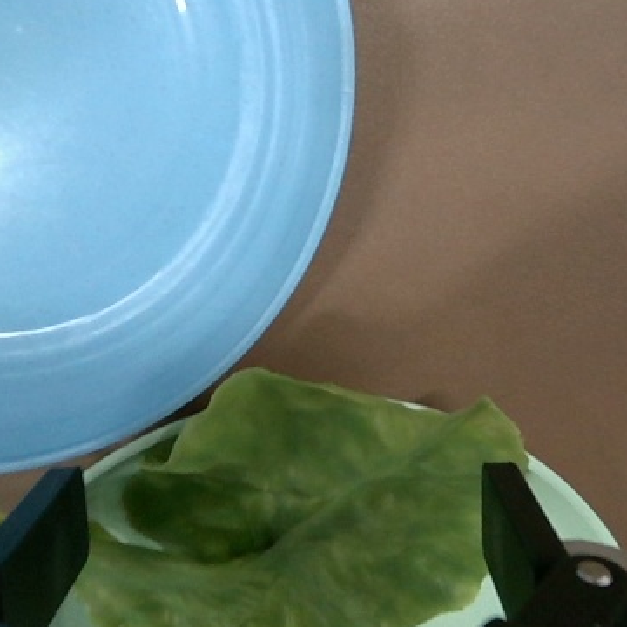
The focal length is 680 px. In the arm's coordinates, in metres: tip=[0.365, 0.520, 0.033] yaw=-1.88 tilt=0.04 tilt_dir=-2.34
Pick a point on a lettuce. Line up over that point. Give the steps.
Lettuce: at (307, 505)
Spot straight below the gripper: (285, 461)
Offset right in the image ~ 0.005 m
Offset up in the image ~ -0.017 m
Image right, in the arm's axes = (cos(yaw), sin(yaw)) = (cos(-1.88), sin(-1.88)) = (-0.304, -0.953)
Image up, in the arm's axes = (-sin(yaw), cos(yaw)) = (0.953, -0.304)
Move = offset right * image right + offset up * image up = 0.005 * (-0.304, -0.953) + (-0.017) * (0.953, -0.304) = (-0.018, 0.000) m
Goal = tip + move = (0.365, 0.520) + (-0.018, 0.000) = (0.347, 0.520) m
Distance to move = sqrt((-0.018)**2 + 0.000**2) = 0.018 m
Lined up before the move (within 0.02 m)? 0.018 < 0.02, so yes
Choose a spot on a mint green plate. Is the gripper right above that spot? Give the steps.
Mint green plate: at (566, 509)
Spot straight below the gripper: (285, 461)
Offset right in the image ~ 0.075 m
Offset up in the image ~ -0.019 m
Image right, in the arm's axes = (cos(yaw), sin(yaw)) = (cos(-1.88), sin(-1.88)) = (-0.304, -0.953)
Image up, in the arm's axes = (-sin(yaw), cos(yaw)) = (0.953, -0.304)
Move = offset right * image right + offset up * image up = 0.075 * (-0.304, -0.953) + (-0.019) * (0.953, -0.304) = (-0.041, -0.066) m
Goal = tip + move = (0.365, 0.520) + (-0.041, -0.066) = (0.324, 0.454) m
Distance to move = sqrt((-0.041)**2 + (-0.066)**2) = 0.078 m
Lined up (within 0.02 m)? 0.078 >= 0.02, so no
